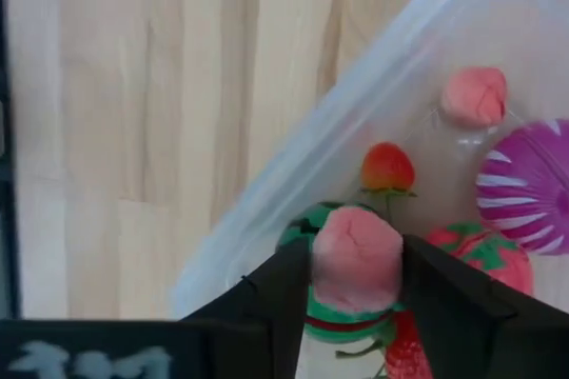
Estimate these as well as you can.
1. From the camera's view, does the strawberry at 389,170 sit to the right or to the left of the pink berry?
Left.
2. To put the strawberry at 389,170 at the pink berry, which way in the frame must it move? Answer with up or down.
Up.
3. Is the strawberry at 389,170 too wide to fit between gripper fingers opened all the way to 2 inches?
No.
